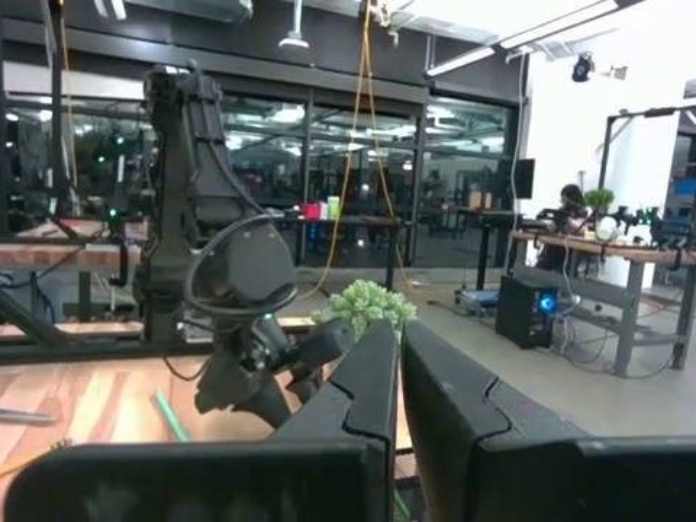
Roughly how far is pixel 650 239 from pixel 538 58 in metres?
2.932

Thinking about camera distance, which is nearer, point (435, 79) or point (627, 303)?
point (627, 303)

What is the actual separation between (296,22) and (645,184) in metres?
3.679

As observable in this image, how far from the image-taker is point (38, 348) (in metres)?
0.665

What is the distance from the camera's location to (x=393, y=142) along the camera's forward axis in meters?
5.119

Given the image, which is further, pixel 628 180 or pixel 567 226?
pixel 628 180

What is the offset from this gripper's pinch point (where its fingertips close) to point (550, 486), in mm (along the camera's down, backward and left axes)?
(3, 66, -4)

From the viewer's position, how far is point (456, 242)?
5359 mm

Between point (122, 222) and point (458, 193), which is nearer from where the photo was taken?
point (122, 222)

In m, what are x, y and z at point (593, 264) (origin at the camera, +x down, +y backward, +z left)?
(0.026, -3.541, -1.889)

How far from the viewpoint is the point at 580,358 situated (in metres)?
3.284

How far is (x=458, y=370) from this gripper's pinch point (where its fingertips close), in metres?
0.031

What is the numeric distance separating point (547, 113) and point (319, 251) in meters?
2.899

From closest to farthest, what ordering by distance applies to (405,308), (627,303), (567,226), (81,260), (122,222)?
(405,308), (81,260), (122,222), (627,303), (567,226)

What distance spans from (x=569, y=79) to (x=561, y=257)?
96.79 inches

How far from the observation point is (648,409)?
2.554 m

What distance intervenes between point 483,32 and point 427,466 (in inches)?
218.17

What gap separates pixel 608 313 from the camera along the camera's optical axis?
3.567 meters

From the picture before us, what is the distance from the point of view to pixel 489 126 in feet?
17.580

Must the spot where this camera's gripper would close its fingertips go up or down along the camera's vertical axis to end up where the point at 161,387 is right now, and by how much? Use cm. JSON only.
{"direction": "down", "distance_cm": 14.4}

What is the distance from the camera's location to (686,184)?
4.740m

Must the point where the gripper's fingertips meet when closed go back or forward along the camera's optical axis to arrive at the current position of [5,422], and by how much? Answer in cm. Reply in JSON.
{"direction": "forward", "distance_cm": 39.7}

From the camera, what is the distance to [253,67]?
4644mm

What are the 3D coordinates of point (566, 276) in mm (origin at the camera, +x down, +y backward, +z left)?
(112, -3460, -1633)

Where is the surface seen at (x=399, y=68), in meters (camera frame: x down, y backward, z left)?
(-2.076, -5.046, -0.559)

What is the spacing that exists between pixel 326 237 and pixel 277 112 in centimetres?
136.8

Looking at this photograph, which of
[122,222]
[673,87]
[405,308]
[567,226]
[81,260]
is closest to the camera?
[405,308]
